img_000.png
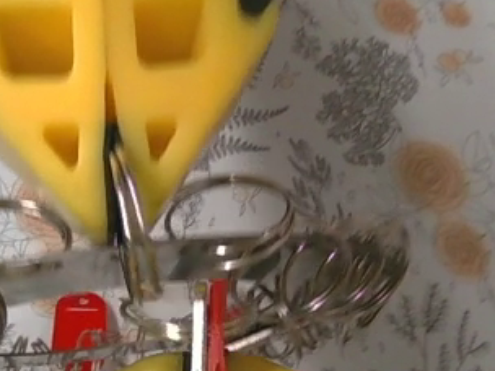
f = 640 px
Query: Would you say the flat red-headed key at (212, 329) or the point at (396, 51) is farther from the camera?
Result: The point at (396, 51)
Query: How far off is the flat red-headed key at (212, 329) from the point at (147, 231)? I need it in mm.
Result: Around 20 mm
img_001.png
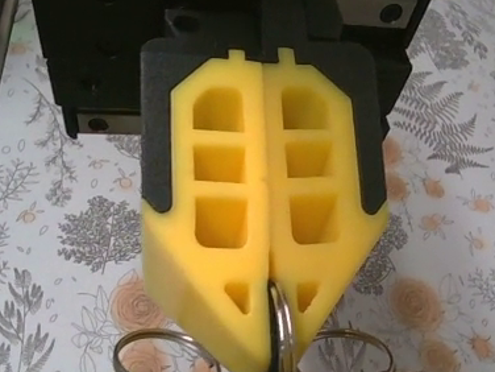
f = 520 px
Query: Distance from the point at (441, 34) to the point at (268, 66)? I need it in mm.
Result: Around 544 mm
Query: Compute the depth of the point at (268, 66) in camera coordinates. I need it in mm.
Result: Around 113 mm
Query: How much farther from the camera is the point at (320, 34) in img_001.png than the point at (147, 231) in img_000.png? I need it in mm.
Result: 28 mm
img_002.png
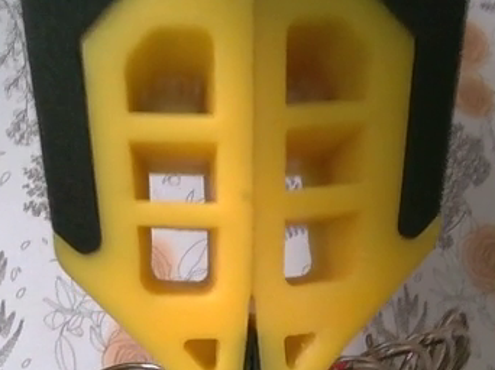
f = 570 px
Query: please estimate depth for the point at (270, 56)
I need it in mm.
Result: Around 68 mm
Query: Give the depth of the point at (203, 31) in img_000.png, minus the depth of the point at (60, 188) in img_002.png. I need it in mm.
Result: 23 mm
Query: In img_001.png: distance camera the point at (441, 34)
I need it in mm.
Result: Around 592 mm
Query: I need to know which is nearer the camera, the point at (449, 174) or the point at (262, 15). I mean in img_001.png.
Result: The point at (262, 15)
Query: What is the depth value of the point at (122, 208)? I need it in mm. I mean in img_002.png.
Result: Around 70 mm
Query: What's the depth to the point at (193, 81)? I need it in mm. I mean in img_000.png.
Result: Around 91 mm
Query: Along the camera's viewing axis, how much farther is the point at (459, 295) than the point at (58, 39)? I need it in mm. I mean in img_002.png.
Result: Around 229 mm
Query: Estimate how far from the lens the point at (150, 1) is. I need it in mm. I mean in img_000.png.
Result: Around 88 mm
